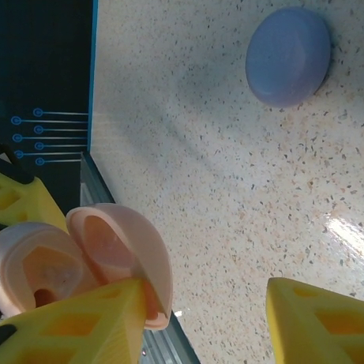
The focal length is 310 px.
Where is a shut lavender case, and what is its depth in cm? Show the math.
Position in the image: (288, 56)
Edge pixels: (285, 106), (291, 7)
Span in pixels = sqrt((291 - 285)^2 + (106 - 7)^2) = 99 px
Real span ≈ 4.7 cm
Depth = focal length * real span / span in pixels = 310 * 4.7 / 99 = 14.7 cm
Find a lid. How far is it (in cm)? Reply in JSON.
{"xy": [132, 261], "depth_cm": 9.0}
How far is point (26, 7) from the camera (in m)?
0.525
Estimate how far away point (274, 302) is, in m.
0.083
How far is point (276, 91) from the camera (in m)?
0.156
